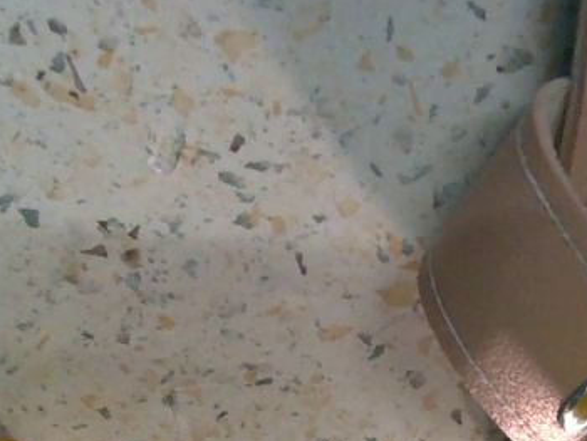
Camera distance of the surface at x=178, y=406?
90 millimetres.
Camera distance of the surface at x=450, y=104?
80 millimetres.
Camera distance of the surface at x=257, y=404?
91 millimetres.
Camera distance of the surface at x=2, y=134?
80 millimetres.
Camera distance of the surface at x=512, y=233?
75 millimetres.
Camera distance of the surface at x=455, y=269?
79 millimetres.
